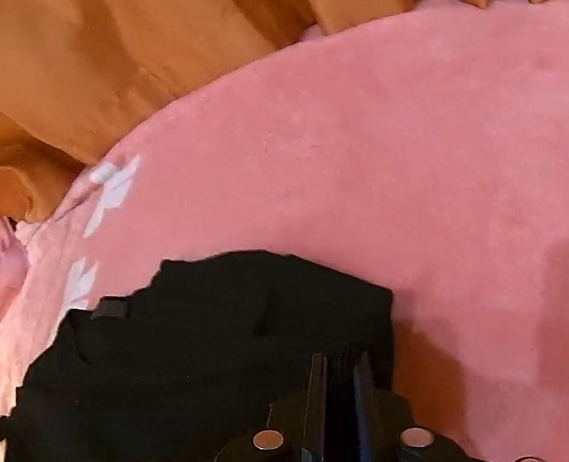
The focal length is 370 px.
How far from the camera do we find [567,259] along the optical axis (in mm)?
121

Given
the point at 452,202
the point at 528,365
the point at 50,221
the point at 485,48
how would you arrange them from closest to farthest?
the point at 528,365
the point at 452,202
the point at 485,48
the point at 50,221

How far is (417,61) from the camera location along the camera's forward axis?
238 mm

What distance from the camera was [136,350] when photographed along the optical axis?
21.7cm

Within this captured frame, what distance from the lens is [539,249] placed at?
131 millimetres

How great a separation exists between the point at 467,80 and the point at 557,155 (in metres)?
0.085

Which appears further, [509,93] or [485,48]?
[485,48]

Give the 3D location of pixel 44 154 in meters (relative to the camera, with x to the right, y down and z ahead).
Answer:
(-0.349, -0.119, 0.453)

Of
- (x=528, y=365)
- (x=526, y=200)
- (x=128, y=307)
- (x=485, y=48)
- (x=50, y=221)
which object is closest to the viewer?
(x=528, y=365)

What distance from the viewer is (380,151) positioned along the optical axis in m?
0.213

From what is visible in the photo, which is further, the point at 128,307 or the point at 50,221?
the point at 50,221

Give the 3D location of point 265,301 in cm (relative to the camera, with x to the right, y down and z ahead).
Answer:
(-1.0, 3.6, 18.9)

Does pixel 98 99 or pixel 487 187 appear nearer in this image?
pixel 487 187

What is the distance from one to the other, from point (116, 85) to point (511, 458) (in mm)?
443

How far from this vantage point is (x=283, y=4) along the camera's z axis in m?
0.318

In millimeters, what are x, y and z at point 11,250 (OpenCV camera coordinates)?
(-469, 15, 511)

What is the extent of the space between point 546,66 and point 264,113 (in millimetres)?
219

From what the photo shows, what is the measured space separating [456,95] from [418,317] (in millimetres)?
141

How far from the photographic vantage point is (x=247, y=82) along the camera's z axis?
341mm

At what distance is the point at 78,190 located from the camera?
1.497 ft

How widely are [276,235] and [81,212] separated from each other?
1.166ft

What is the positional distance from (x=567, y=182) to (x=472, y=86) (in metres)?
0.093

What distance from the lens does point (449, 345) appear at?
0.135 meters
